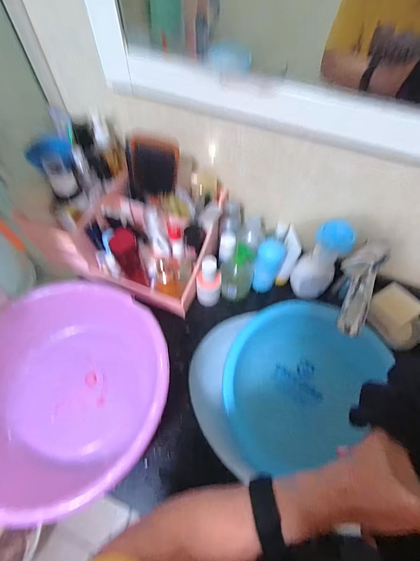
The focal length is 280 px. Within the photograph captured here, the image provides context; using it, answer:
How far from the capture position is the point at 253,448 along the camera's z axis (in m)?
0.533

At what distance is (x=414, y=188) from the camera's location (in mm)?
417

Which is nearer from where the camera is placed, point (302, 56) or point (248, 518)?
point (248, 518)

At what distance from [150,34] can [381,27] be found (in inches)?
20.81

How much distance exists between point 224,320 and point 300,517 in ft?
1.295

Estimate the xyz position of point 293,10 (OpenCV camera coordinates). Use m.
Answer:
(0.509, -1.641, 1.704)

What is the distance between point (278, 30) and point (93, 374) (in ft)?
7.487

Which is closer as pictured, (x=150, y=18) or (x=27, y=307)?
(x=27, y=307)

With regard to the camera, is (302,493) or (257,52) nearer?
(302,493)

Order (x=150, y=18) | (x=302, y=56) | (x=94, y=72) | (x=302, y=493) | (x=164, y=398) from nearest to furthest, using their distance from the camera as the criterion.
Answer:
(x=302, y=493) → (x=164, y=398) → (x=94, y=72) → (x=150, y=18) → (x=302, y=56)

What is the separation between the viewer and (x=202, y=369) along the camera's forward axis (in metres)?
0.566

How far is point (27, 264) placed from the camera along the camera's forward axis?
1.606ft

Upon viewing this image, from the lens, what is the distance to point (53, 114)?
0.494 m

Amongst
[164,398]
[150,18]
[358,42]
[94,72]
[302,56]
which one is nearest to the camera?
[164,398]

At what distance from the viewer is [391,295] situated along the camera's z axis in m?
0.537

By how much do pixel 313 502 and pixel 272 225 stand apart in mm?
464

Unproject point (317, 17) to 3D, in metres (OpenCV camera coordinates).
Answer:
(0.646, -1.578, 1.679)

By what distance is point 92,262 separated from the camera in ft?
1.867

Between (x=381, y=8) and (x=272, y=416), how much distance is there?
3.092ft

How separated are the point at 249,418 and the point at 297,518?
1.080ft

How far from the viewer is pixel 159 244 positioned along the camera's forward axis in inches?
22.07

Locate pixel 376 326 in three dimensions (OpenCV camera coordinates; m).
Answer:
(0.339, 0.093, 0.569)

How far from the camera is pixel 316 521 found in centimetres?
23.5
